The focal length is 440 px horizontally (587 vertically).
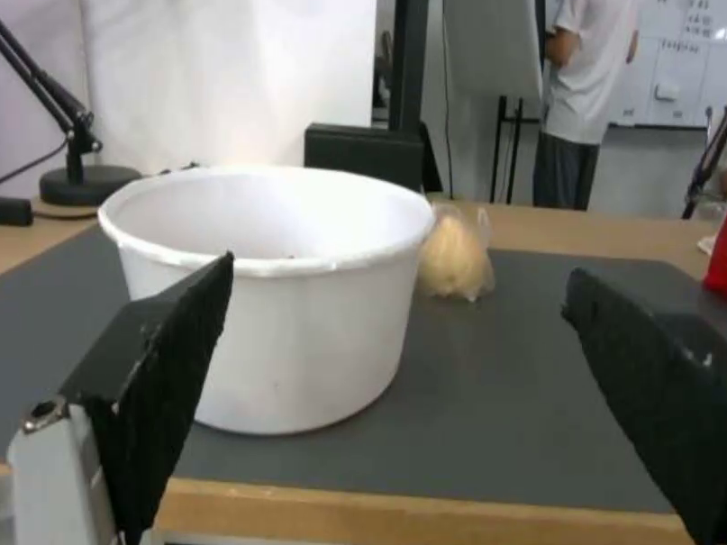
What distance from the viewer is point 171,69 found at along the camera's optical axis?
825 mm

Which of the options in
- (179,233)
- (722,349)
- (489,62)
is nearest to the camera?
(722,349)

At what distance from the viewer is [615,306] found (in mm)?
98

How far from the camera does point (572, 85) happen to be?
6.954ft

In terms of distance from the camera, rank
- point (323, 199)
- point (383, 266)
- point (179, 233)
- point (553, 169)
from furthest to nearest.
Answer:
point (553, 169), point (323, 199), point (179, 233), point (383, 266)

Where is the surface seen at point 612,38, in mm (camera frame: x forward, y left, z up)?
(2016, -1155, 815)

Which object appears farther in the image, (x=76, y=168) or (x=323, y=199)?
(x=76, y=168)

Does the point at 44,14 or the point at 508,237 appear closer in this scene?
the point at 508,237

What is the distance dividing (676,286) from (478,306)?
0.899 feet

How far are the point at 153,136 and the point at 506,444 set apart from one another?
813mm

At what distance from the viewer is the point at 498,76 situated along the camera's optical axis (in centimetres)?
189.4

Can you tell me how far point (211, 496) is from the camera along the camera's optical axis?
0.229m

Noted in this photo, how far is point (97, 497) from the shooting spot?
0.071 m

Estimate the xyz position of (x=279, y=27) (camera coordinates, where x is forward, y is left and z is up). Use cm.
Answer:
(80.1, 15.2, 33.6)

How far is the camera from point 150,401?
0.084 metres

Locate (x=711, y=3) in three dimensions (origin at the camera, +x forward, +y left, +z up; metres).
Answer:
(2.696, -2.164, 1.256)

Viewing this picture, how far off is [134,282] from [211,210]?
14.2cm

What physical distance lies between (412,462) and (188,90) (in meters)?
0.762

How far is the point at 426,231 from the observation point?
0.272 meters

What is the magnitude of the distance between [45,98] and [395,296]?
25.29 inches

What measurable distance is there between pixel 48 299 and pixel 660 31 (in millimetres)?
3415

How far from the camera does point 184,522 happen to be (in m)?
0.235

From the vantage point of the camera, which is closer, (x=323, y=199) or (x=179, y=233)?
(x=179, y=233)
